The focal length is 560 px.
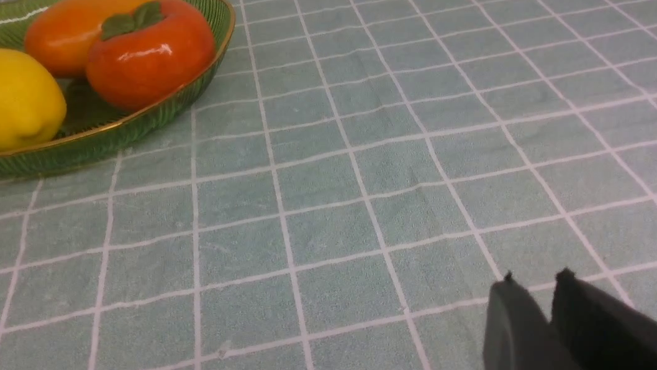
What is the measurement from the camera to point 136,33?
351 millimetres

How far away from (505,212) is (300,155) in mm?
119

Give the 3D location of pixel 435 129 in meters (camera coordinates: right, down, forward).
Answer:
(0.063, -0.033, 0.334)

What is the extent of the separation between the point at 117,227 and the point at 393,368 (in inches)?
6.68

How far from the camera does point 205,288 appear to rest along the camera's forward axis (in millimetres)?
270

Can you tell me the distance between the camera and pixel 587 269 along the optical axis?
0.253 m

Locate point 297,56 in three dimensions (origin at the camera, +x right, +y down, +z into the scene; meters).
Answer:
(-0.023, -0.094, 0.411)

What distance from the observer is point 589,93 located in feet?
1.120

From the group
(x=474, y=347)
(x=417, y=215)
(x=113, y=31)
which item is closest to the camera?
(x=474, y=347)

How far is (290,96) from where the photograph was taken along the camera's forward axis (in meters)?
0.376

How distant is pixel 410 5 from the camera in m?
0.444

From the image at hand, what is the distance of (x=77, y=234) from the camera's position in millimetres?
307

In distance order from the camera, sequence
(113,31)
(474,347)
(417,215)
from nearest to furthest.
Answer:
(474,347) < (417,215) < (113,31)

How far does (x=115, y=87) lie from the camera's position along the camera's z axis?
35.2 cm

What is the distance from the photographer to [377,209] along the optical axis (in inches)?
11.54

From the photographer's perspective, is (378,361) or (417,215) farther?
(417,215)

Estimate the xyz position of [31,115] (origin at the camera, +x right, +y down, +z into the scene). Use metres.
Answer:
(-0.173, -0.041, 0.326)

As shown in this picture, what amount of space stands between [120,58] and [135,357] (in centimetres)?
18.6

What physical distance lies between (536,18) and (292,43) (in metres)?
0.177

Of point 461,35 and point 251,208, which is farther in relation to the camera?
point 461,35

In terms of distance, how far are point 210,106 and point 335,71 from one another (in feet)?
0.291

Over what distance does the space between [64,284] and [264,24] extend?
260mm

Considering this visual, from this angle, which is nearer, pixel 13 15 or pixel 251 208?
pixel 251 208
